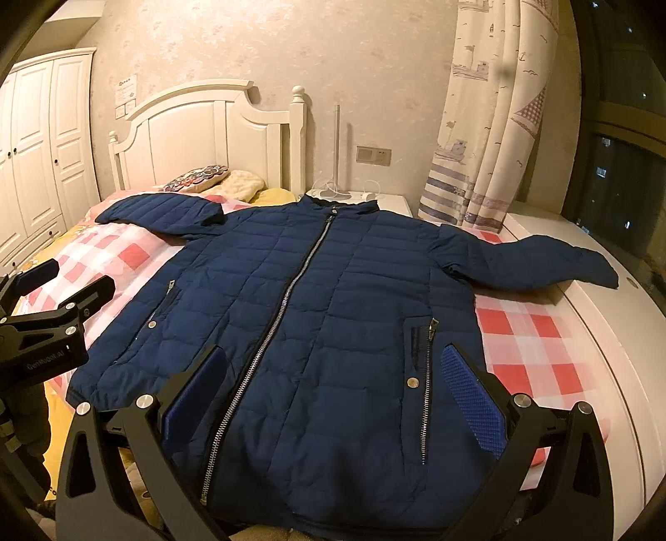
pixel (x=547, y=342) range from camera (centimeters) = 29.6
less depth (the navy quilted jacket located at (x=316, y=300) vs the nightstand located at (x=394, y=203)) = navy quilted jacket
camera-to-white headboard located at (x=200, y=137) distance (centimeters) = 119.2
the pink checked plastic-wrapped cover located at (x=532, y=345) distance to camera (centimeters) = 29.5
distance camera to pixel (x=509, y=140) (centimeters) = 46.8
